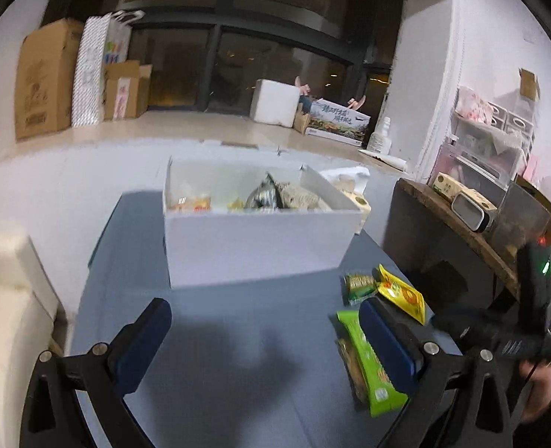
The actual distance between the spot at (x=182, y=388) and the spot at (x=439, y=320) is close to 25 centimetres.
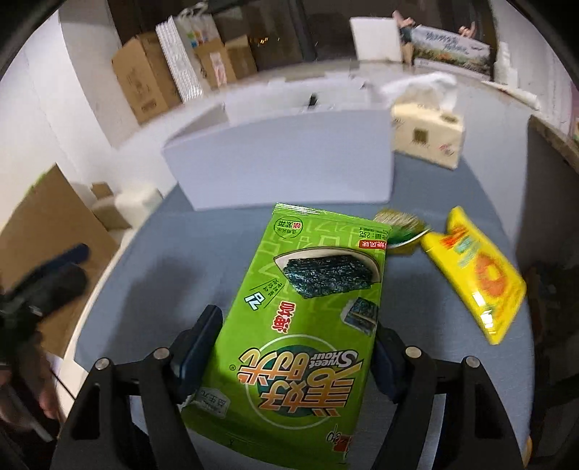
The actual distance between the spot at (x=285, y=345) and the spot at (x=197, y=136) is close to 24 centimetres.
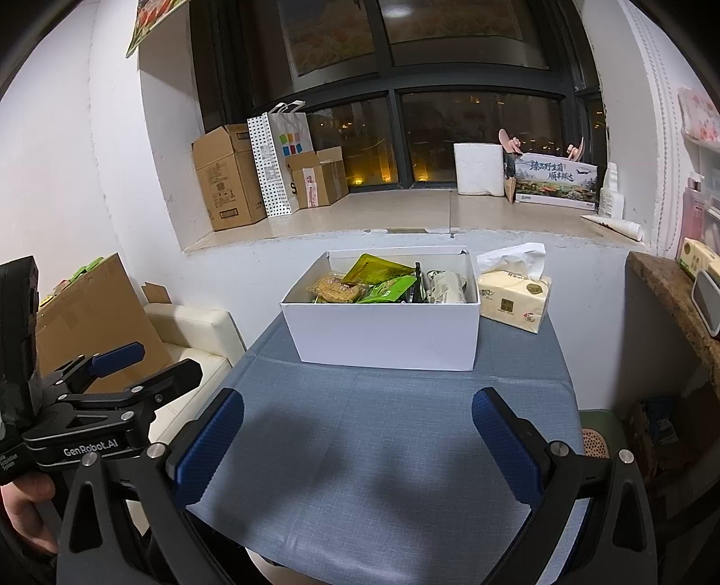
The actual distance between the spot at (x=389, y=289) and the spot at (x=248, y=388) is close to 28 centimetres.
